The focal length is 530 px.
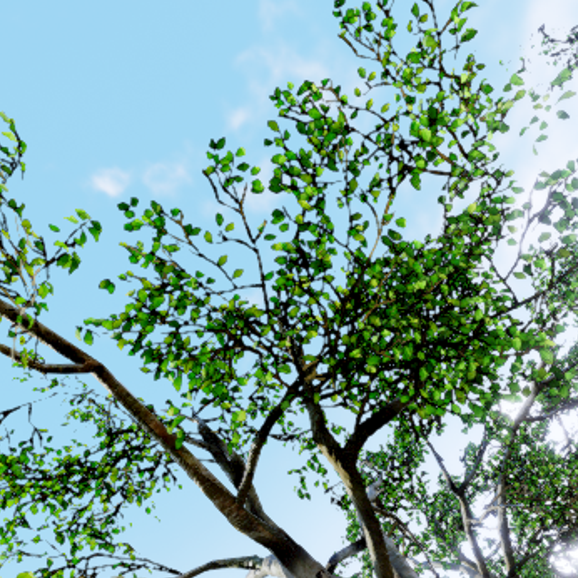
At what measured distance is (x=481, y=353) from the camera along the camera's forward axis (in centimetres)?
519

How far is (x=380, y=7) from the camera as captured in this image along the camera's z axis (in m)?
5.82

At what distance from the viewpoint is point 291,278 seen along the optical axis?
18.7ft

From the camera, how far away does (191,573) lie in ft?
26.8

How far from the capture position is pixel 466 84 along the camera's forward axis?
549 cm

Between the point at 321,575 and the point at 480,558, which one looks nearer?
the point at 321,575

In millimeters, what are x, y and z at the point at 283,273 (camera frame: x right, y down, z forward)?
(-57, -167, 5586)

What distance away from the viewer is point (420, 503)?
48.1 feet

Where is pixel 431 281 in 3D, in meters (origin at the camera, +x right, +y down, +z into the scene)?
(1.32, -0.07, 4.91)

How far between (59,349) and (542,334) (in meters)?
5.35

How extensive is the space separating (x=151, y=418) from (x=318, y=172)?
3.77m

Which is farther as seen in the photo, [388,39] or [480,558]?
[480,558]

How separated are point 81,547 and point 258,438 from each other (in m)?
4.16

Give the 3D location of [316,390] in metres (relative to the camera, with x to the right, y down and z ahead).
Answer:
(0.32, 1.17, 6.19)

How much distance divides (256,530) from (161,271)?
3410mm

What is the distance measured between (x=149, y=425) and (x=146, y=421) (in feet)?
0.19

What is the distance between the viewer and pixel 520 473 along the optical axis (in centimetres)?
1670

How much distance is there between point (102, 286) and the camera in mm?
5763

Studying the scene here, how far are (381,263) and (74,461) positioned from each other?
4.97 meters

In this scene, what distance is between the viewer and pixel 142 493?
852cm
